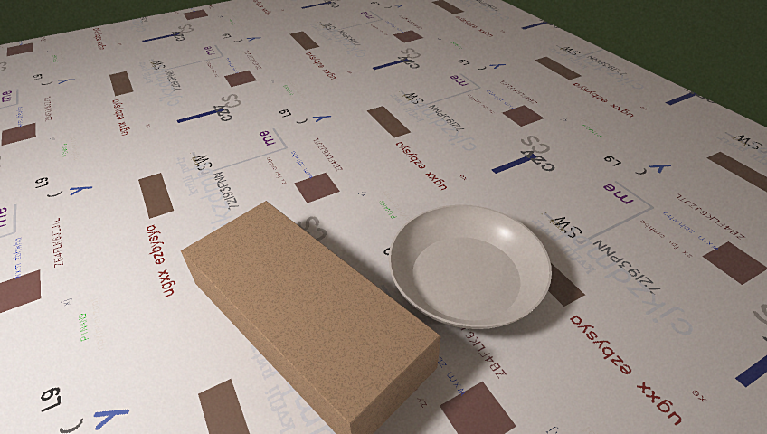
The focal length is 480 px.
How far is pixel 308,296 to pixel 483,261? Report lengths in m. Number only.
0.18

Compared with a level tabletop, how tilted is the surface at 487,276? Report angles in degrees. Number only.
0

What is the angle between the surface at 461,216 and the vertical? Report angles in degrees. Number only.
38

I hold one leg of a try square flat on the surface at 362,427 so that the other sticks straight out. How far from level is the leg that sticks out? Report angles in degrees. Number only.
0

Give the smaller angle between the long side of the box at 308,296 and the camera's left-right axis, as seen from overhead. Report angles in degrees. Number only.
44

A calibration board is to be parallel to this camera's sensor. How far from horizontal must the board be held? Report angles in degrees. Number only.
46

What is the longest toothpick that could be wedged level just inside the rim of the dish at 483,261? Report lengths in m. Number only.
0.14

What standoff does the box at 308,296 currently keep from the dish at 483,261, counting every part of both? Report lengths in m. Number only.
0.02

